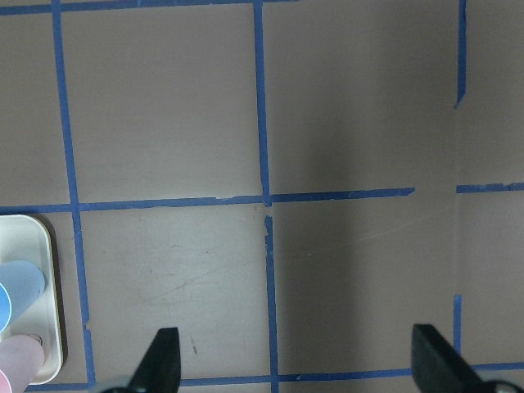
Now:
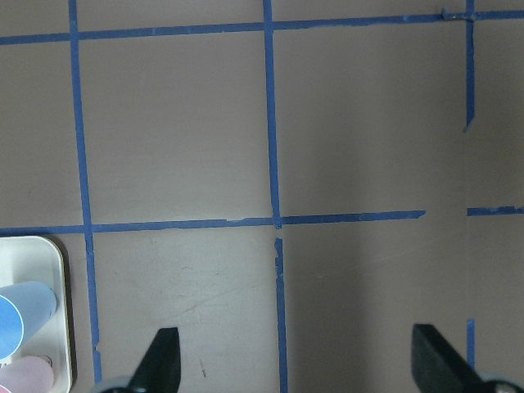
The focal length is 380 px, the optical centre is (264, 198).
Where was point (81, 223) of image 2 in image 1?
[68, 201]
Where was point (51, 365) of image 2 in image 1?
[41, 344]
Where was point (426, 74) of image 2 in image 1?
[417, 49]
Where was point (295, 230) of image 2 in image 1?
[285, 208]
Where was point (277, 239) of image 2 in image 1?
[267, 217]
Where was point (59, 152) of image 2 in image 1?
[43, 129]
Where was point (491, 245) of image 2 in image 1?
[479, 222]
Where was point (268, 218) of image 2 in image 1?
[258, 196]
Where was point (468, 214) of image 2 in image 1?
[457, 191]
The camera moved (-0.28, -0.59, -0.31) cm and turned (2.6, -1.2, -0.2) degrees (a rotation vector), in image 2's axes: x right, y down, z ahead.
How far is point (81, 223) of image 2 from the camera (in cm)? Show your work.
Match in image 1: (68, 201)
Lens distortion: small
Corrected for the turn = (68, 201) rotated by (-2.6, 1.2, 0.2) degrees = (78, 217)
Parallax in y = 217 - 223 = -6 px, too small to triangulate
Depth ~ 48.1 cm
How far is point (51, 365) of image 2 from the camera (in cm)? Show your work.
Match in image 1: (41, 344)
Lens distortion: small
Corrected for the turn = (41, 344) rotated by (-2.6, 1.2, 0.2) degrees = (47, 361)
Parallax in x = 47 - 51 = -4 px, too small to triangulate
Depth ~ 48.6 cm
